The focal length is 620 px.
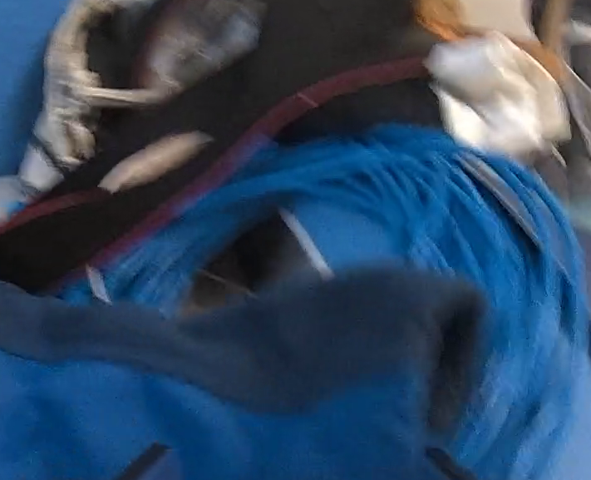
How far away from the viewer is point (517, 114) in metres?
0.394

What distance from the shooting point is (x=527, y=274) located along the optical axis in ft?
0.922

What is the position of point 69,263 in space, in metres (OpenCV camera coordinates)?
(-0.135, 0.012, 0.358)

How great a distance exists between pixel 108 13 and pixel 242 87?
0.196 m

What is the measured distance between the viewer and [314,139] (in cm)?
39.5

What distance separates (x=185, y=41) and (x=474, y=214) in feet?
0.990

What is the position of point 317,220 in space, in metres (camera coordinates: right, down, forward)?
(0.013, -0.011, 0.373)

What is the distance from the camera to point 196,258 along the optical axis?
0.410 meters

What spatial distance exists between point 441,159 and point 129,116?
28.5cm

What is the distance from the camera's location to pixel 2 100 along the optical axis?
1.688 ft

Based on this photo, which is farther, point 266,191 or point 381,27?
point 381,27

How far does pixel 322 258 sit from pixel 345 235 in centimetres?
2.1

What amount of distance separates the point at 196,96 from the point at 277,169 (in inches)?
4.65

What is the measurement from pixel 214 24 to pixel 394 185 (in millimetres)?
255

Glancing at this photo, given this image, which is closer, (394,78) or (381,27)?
(394,78)

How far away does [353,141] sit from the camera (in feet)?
1.250

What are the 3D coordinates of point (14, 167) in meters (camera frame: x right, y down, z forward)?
(-0.261, -0.073, 0.541)

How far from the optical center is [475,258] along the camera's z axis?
0.943 ft

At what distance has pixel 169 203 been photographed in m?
0.376

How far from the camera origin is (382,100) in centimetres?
39.7
